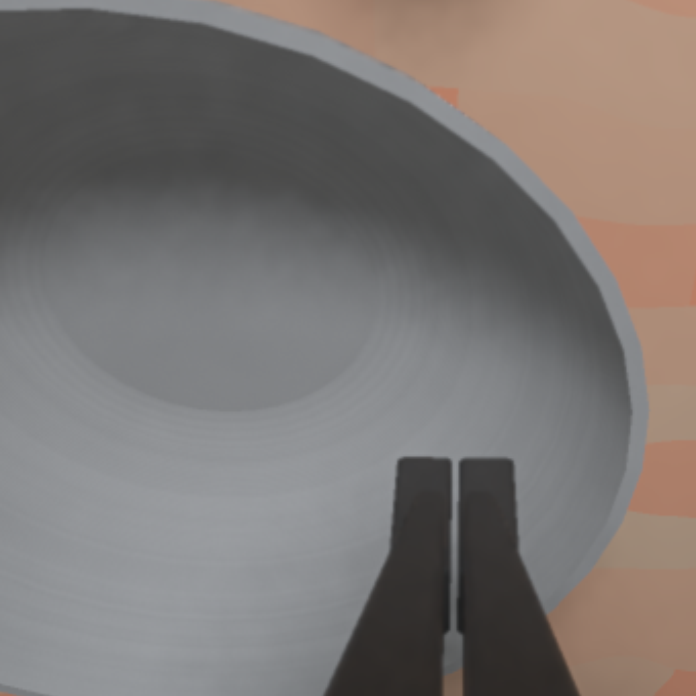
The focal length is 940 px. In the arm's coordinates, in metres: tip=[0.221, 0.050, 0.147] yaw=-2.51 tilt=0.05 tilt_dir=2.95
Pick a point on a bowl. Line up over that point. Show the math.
Bowl: pixel (177, 344)
Where the gripper would land: (447, 195)
Offset right in the picture: about -0.061 m
Offset up in the picture: about -0.048 m
Picture right, in the arm's axes = (cos(yaw), sin(yaw)) = (cos(-2.51), sin(-2.51)) = (-0.807, -0.590)
Picture up, in the arm's axes = (-sin(yaw), cos(yaw)) = (0.590, -0.807)
Move = offset right * picture right + offset up * picture up = -0.061 * (-0.807, -0.590) + (-0.048) * (0.590, -0.807) = (0.021, 0.075) m
Target = tip + move = (0.221, 0.050) + (0.021, 0.075) = (0.242, 0.125) m
Length of the move = sqrt(0.021^2 + 0.075^2) = 0.078 m
Lined up before the move (within 0.02 m)? 0.078 >= 0.02, so no
